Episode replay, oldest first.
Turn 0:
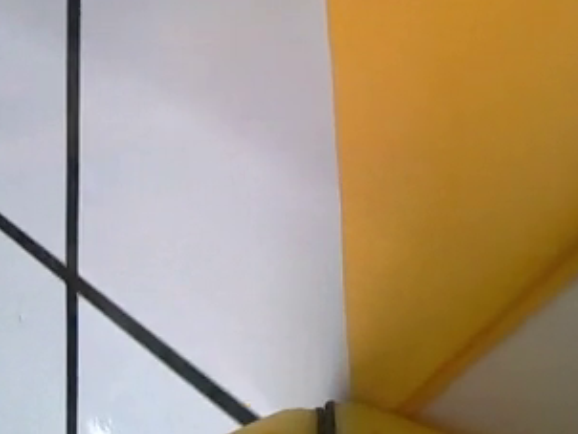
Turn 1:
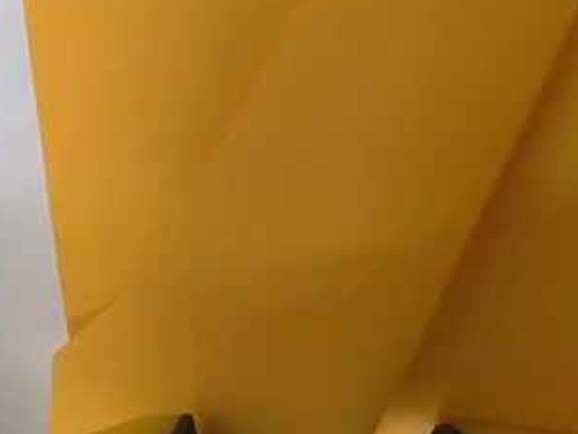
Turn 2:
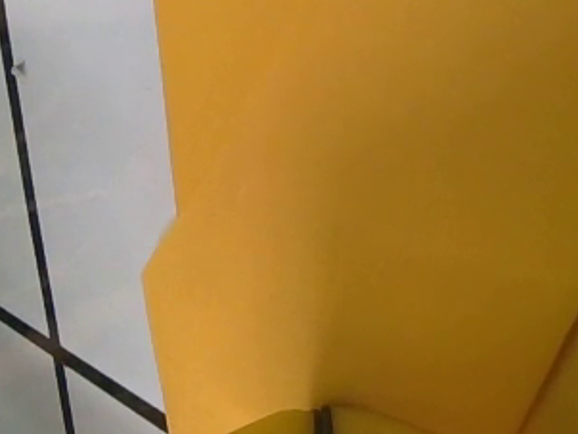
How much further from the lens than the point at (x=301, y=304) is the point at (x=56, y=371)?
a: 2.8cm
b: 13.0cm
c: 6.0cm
c
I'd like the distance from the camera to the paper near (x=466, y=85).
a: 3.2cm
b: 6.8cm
b
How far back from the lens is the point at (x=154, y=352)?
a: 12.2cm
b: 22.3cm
a
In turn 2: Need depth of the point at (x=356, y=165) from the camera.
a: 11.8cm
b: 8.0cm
b
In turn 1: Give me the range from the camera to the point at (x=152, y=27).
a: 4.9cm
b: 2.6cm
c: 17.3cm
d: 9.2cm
d
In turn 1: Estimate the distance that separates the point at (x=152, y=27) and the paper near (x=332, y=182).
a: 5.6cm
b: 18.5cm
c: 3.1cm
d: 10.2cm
c
